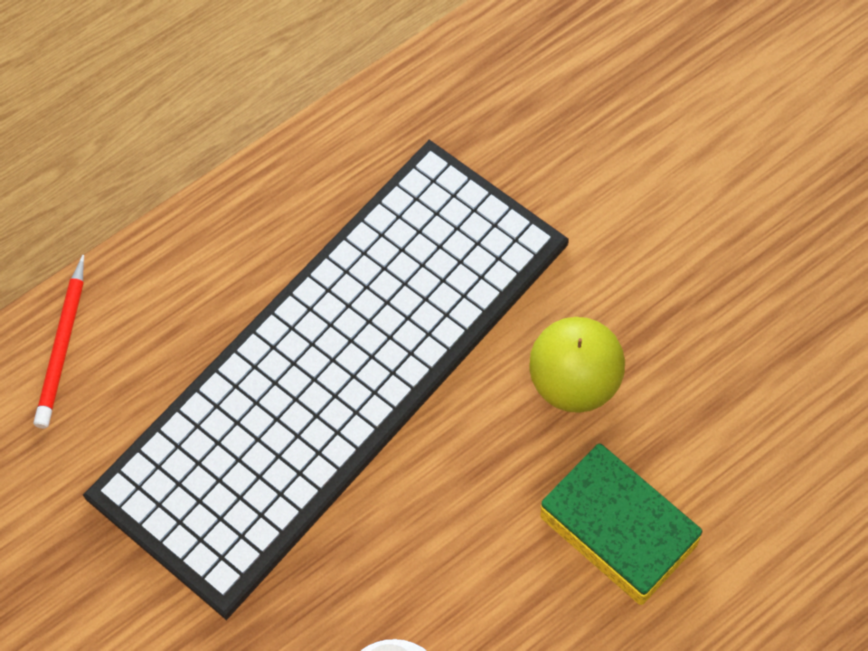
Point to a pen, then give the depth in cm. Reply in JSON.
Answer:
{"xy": [60, 348], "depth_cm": 121.1}

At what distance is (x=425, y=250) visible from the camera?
1.23m

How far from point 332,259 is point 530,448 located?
0.640 ft

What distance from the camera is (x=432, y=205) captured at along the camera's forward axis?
1.25 meters

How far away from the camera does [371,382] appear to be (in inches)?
46.72

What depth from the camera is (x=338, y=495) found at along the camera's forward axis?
1.17 metres

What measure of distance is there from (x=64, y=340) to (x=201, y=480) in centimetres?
14.9

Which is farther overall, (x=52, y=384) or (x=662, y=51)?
(x=662, y=51)

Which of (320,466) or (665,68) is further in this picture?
(665,68)

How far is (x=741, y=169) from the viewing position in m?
1.27

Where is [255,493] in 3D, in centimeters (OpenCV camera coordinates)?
(-11.8, 11.1, 115.4)

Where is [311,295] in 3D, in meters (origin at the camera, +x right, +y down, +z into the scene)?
(-0.086, -0.021, 1.217)

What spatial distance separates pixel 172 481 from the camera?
1.16m

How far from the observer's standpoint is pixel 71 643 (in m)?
1.13

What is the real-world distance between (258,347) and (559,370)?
211 mm

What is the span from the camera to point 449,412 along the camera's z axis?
1194 millimetres

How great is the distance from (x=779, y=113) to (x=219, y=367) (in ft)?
1.49
